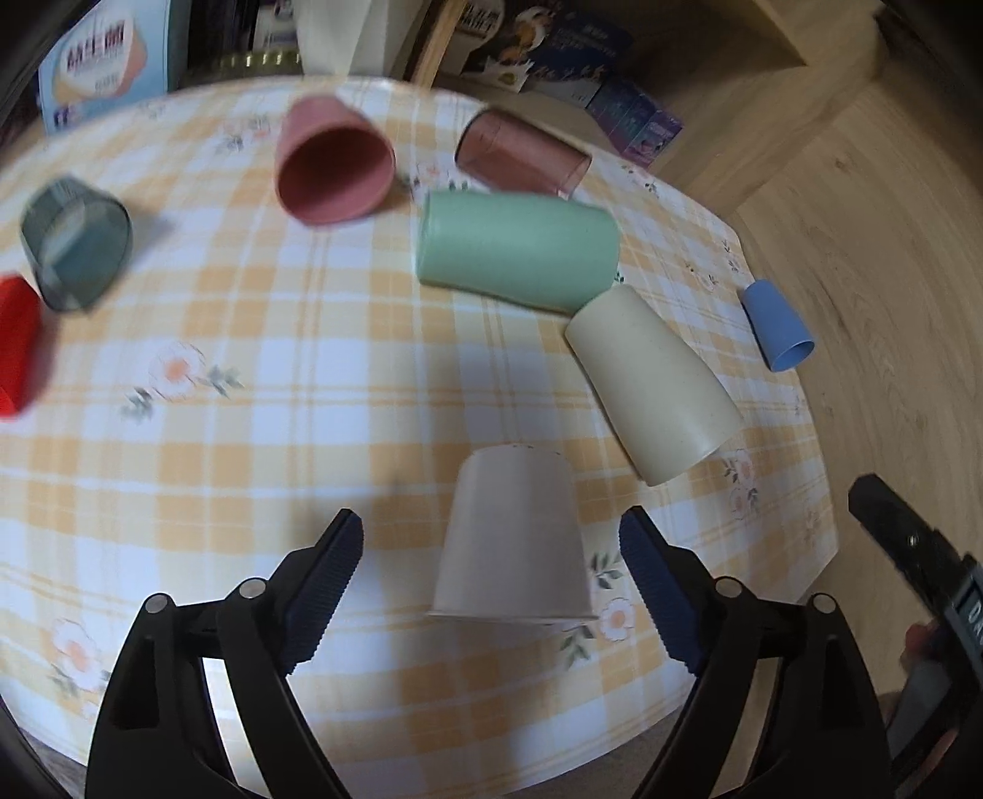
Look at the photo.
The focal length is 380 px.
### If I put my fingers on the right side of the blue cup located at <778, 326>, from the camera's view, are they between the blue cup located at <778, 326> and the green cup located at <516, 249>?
No

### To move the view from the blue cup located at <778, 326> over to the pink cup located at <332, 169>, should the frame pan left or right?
Left

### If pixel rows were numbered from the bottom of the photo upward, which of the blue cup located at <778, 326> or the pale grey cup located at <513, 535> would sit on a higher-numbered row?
The blue cup

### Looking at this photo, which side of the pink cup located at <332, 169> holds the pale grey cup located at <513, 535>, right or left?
Right

